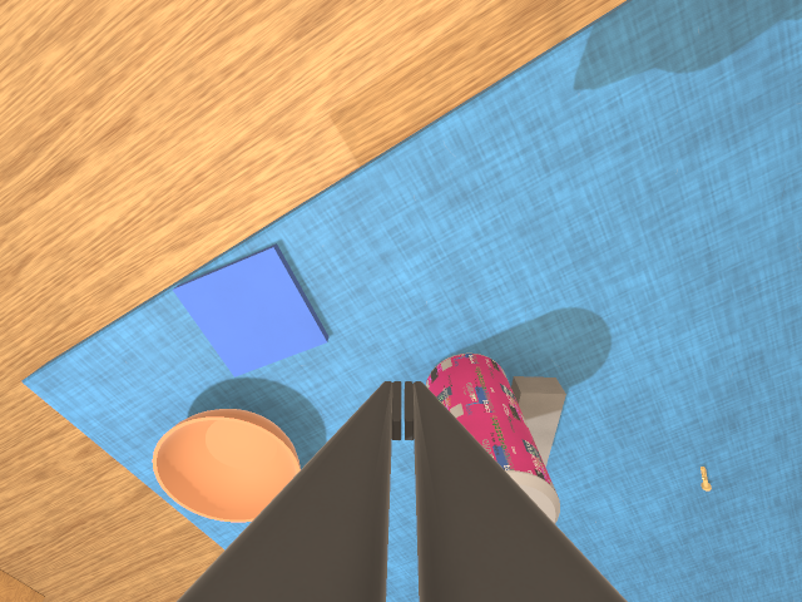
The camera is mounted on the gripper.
Estimate the distance between the fingertips and the bolt.
[A] 114 millimetres
[B] 411 millimetres
[C] 60 millimetres
[D] 217 millimetres
B
Sideways and up-down adjustment to point the claw at the bowl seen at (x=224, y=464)?
[A] left: 157 millimetres, up: 211 millimetres
[B] right: 157 millimetres, up: 211 millimetres
[C] right: 157 millimetres, down: 211 millimetres
[D] left: 157 millimetres, down: 211 millimetres
D
In this image, how far are the gripper's fingertips from the block seen at (x=540, y=408)?
[A] 168 millimetres
[B] 241 millimetres
B
What planar nudge makes the fingers point straight at the surface at (x=657, y=137)?
[A] left: 159 millimetres, down: 56 millimetres
[B] right: 159 millimetres, up: 56 millimetres
[C] right: 159 millimetres, down: 56 millimetres
[D] left: 159 millimetres, up: 56 millimetres
B
Before grasping the can, should you move the gripper right?
[A] No
[B] Yes
B
In its own camera frame, must the tool tip rise or drop to point straight at the can?
[A] down
[B] up
A
Along the approach axis only, how far from the fingertips to the can?
[A] 22 millimetres
[B] 47 millimetres
[C] 103 millimetres
C
With depth held fixed, what translation aligns the gripper with the surface at (x=628, y=158)?
[A] right: 144 millimetres, down: 44 millimetres
[B] left: 144 millimetres, down: 44 millimetres
[C] left: 144 millimetres, up: 44 millimetres
[D] right: 144 millimetres, up: 44 millimetres
D
